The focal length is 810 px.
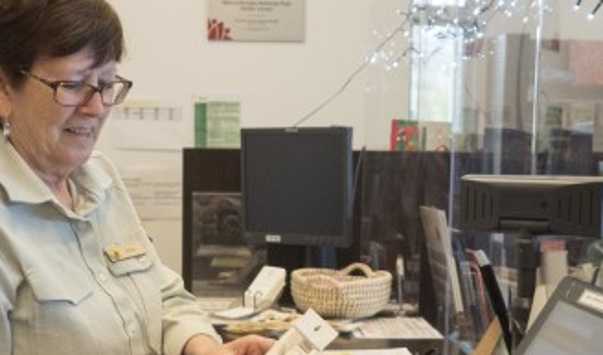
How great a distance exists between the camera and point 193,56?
370 cm

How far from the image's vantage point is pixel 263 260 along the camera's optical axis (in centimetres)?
289

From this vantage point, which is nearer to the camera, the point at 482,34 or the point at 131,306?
the point at 131,306

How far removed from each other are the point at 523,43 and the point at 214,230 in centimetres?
124

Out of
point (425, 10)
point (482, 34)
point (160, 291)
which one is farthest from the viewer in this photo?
point (425, 10)

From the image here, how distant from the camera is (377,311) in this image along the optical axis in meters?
2.51

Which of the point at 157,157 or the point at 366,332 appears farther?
the point at 157,157

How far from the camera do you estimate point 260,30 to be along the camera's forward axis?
3.71 m

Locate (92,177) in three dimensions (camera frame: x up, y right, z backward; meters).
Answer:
(0.00, -0.41, -1.56)

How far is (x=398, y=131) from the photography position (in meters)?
3.31

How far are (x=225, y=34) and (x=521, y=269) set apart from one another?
2.47 m

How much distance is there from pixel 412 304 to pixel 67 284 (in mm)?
1585

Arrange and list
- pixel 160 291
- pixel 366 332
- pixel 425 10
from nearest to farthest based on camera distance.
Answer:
pixel 160 291 < pixel 366 332 < pixel 425 10

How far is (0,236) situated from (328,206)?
1.54 m

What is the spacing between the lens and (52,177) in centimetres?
146

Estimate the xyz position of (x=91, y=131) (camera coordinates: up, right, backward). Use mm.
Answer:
(84, -383, -1463)

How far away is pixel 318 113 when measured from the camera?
377 cm

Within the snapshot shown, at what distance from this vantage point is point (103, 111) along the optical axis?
1.46 meters

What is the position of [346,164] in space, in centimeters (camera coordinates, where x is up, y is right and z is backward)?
(4, 15, -267)

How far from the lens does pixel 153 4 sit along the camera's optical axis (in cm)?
366

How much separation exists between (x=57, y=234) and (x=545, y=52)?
138cm

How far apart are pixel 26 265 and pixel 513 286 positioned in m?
1.07

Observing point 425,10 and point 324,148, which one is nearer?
point 324,148
